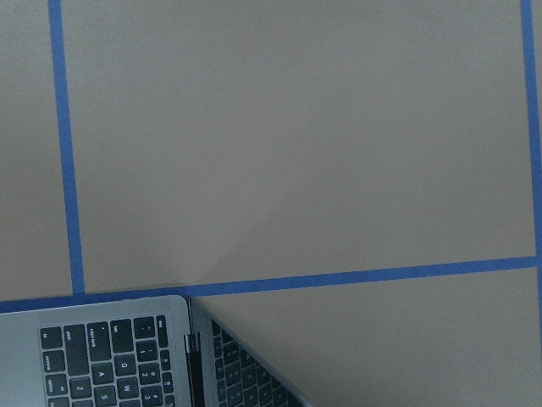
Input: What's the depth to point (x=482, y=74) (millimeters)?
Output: 340
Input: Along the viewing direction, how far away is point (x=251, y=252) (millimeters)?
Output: 336
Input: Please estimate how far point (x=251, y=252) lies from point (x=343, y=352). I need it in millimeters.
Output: 118
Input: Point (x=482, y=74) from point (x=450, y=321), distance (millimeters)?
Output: 217
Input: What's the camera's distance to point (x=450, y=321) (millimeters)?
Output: 344
